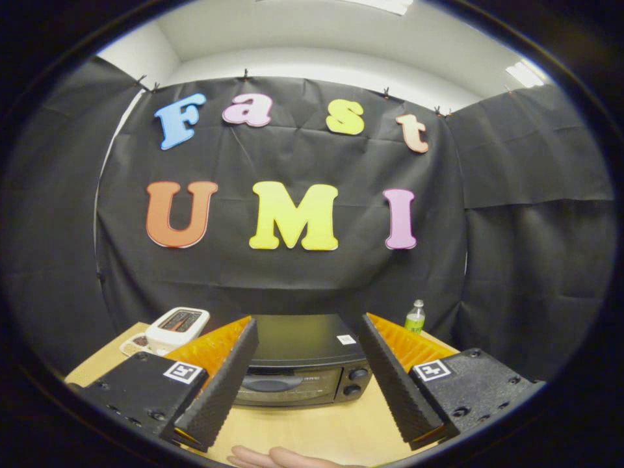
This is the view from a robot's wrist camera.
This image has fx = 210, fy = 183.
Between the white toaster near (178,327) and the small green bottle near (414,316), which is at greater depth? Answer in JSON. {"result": "small green bottle"}
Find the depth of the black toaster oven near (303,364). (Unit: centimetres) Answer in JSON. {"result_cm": 26.6}
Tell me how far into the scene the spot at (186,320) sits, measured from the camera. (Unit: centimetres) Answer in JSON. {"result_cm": 42.6}
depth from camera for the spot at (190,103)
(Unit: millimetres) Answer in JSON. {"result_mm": 724}
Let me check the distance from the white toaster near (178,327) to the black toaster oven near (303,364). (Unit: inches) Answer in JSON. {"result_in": 12.7}
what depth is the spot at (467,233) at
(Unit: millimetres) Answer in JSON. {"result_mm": 895}
